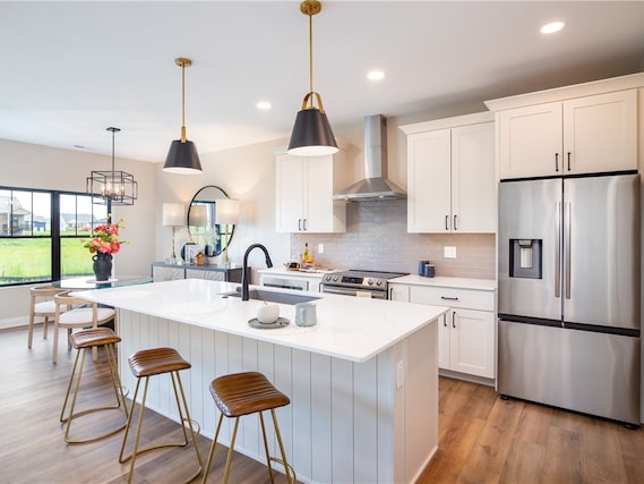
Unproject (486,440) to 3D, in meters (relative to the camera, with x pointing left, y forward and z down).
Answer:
(-1.06, 2.52, 1.29)

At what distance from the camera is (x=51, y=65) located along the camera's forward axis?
9.52ft

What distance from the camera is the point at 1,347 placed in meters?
4.31

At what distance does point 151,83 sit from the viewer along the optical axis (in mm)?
3296

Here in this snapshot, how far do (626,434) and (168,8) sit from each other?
3.97 m

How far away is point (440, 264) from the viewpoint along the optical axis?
405 centimetres

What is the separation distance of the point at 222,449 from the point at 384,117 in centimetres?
352

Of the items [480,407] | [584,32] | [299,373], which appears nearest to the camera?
[299,373]

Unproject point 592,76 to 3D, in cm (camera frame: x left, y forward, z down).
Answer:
(-226, 328, -138)

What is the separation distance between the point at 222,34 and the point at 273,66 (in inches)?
22.2

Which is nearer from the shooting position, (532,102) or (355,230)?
(532,102)

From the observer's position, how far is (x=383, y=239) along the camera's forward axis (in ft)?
14.4

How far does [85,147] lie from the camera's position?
223 inches

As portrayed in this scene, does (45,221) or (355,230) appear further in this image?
(45,221)

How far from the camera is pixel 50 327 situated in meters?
5.24

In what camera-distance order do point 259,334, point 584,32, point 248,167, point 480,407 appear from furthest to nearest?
point 248,167
point 480,407
point 584,32
point 259,334

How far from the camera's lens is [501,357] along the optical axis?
3.15m

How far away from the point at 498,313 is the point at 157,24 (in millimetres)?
3233

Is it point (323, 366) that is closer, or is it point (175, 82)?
point (323, 366)

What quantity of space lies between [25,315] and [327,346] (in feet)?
19.0

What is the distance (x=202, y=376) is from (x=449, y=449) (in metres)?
1.65

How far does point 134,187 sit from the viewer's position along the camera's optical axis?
6570 mm

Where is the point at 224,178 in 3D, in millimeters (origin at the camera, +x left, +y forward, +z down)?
(1506, 5858, -978)
